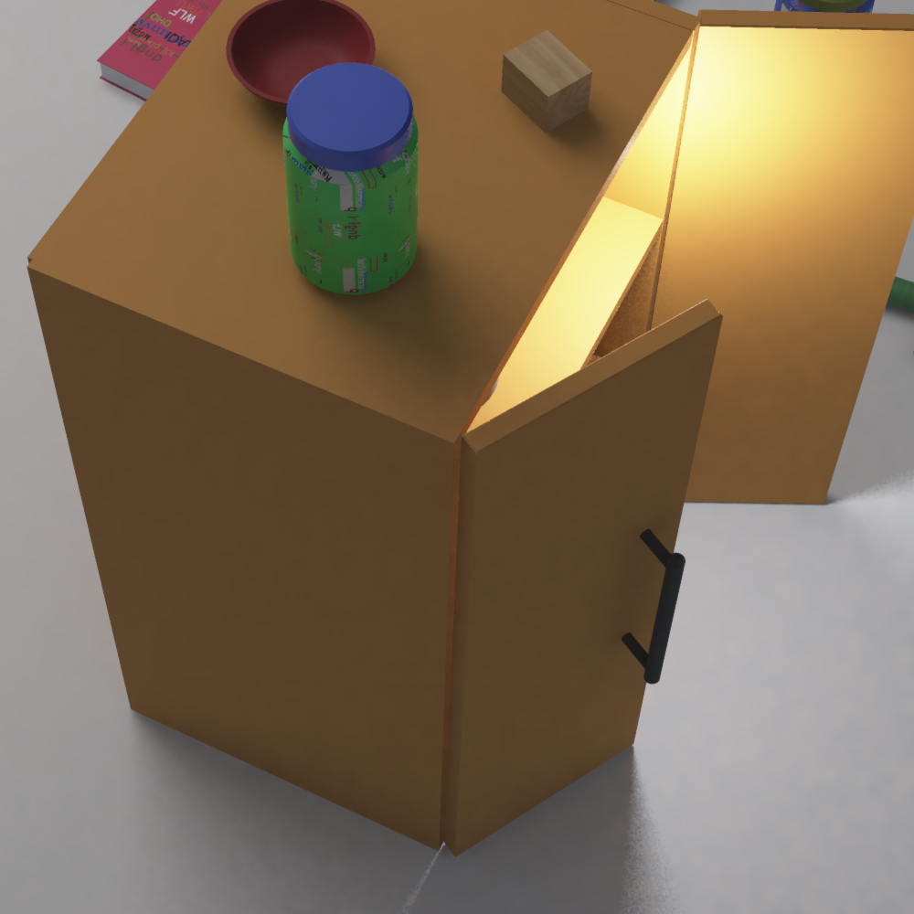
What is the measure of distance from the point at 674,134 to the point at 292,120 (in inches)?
13.92

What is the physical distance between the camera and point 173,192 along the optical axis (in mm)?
1194

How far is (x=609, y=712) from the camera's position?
4.972 feet

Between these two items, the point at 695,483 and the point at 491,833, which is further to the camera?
the point at 695,483

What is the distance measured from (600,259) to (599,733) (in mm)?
355

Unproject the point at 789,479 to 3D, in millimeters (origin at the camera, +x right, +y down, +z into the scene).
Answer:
(261, 18, 1689)

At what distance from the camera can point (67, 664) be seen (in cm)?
162.9

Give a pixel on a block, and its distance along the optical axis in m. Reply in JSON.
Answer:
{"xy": [546, 81], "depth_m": 1.204}

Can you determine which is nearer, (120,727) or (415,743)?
(415,743)

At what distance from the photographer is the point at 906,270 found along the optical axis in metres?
1.855

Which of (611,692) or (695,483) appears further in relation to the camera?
(695,483)

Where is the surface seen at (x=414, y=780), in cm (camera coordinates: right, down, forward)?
(-2.9, 22.1, 147.1)

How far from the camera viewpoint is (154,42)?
1.950 metres

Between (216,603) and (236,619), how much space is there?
0.017 m

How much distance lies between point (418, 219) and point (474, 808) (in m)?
0.488

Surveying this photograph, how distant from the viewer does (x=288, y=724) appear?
4.905 feet

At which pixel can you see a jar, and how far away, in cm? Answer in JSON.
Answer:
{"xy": [351, 177], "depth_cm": 107.4}

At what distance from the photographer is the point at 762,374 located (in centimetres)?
157.0

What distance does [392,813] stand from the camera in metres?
1.537
